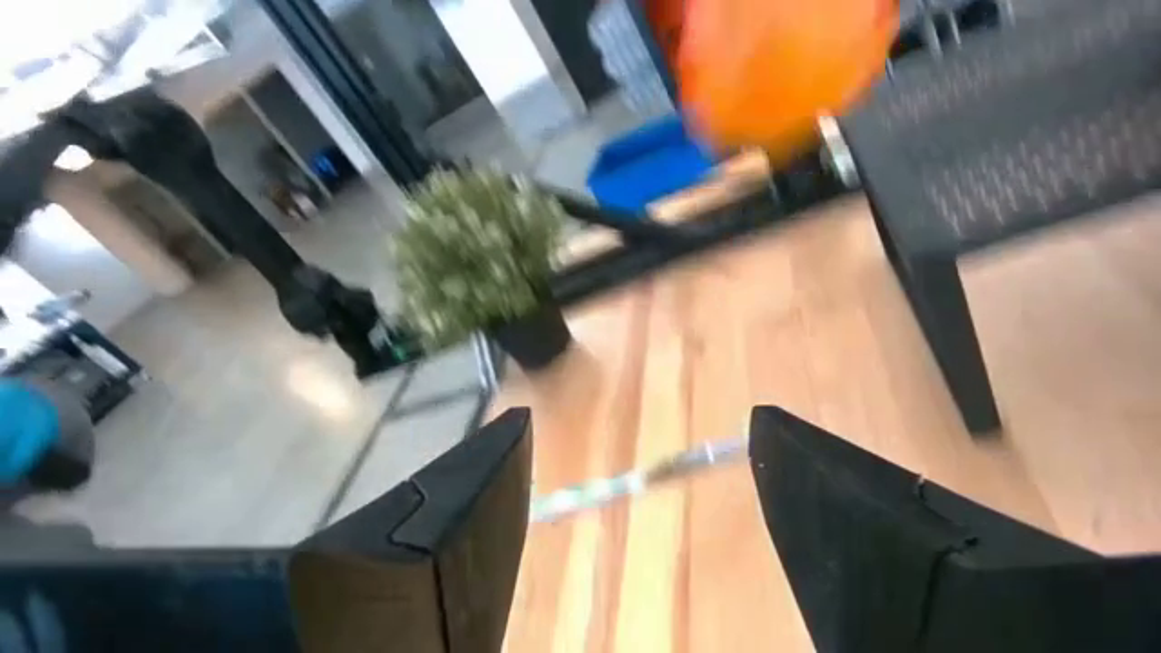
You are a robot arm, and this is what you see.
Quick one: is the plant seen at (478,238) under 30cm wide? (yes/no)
Yes.
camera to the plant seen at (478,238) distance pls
50.5cm.
